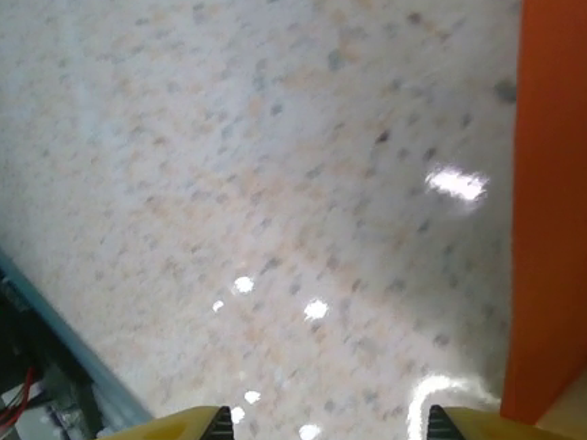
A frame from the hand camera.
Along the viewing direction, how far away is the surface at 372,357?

11.2 centimeters or so.

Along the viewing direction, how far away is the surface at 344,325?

11.5 centimeters or so.

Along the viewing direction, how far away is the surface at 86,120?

17.6 centimeters or so.

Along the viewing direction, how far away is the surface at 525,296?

7.8 centimeters or so.

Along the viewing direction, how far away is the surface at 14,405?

36.4 centimeters or so.

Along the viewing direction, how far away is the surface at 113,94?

15.5 centimeters or so.

